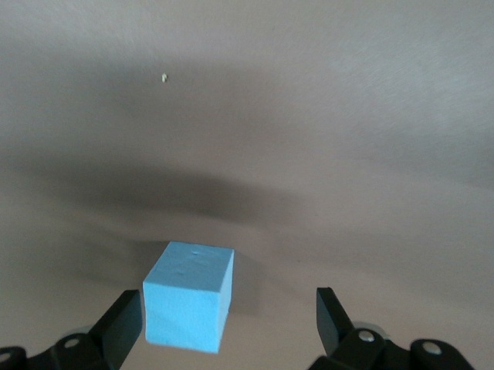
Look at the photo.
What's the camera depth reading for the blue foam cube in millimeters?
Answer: 207 millimetres, roughly.
